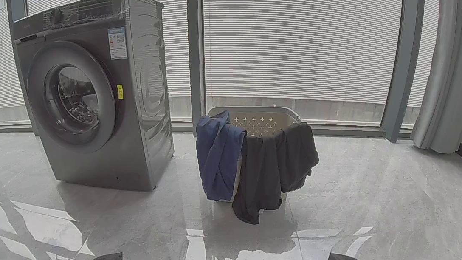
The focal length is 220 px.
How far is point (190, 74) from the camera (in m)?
1.35
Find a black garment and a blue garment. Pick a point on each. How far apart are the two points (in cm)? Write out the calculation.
Black garment: pixel (277, 162), depth ≈ 77.9 cm
Blue garment: pixel (220, 142), depth ≈ 74.2 cm
Offset across the image ≈ 21.5 cm
Depth offset = 77.9 - 74.2 = 3.7 cm
Distance = √(offset across the image² + depth offset²) = √(21.5² + 3.7²) = 21.8 cm
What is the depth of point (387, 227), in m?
0.75
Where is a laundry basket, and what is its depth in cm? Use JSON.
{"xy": [263, 121], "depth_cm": 100.9}
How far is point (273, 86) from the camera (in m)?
1.51
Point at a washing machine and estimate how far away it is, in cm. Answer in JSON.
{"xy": [93, 55], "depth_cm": 67.2}
